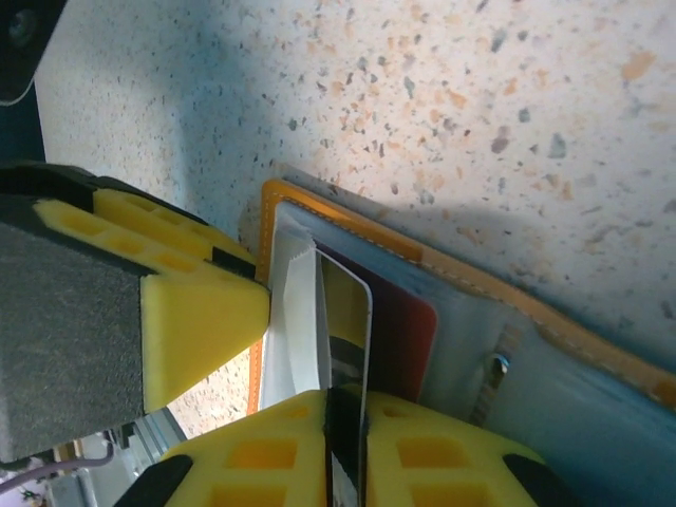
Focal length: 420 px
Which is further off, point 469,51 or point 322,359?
Point 322,359

